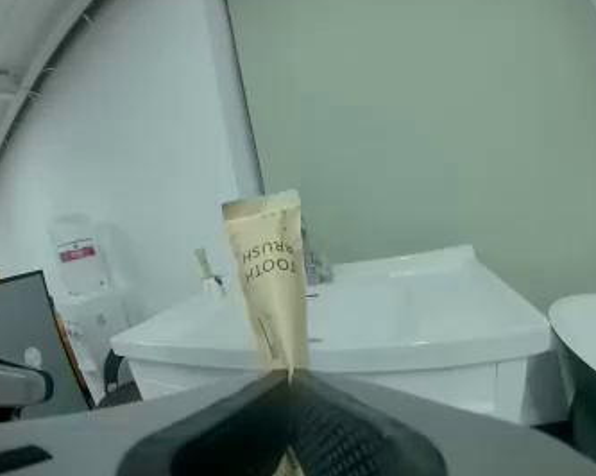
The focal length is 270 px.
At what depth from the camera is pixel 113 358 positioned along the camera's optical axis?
1.200m

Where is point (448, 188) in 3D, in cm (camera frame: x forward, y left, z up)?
(88.4, -53.7, 17.5)

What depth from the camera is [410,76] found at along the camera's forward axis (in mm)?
857

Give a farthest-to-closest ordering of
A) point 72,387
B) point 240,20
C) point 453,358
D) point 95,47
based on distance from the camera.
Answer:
point 95,47
point 240,20
point 72,387
point 453,358

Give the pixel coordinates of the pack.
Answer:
(263, 274)

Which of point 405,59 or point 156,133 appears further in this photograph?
point 156,133

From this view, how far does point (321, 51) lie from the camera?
3.112 feet

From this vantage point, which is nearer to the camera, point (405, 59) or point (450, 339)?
point (450, 339)

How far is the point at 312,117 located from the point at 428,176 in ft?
1.632

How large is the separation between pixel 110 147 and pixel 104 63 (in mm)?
525

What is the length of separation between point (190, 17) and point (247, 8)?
0.266 meters

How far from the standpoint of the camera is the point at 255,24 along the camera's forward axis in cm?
101.7

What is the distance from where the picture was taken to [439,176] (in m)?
0.887

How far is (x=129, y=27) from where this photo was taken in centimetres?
109.3

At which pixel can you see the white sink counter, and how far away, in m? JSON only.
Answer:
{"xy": [444, 312], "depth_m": 0.505}

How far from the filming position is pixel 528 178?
30.48 inches

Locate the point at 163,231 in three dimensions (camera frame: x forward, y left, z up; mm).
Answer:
(1183, 624, 28)

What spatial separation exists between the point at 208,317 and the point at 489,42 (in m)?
1.374

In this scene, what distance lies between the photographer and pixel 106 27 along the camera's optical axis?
116.3 cm
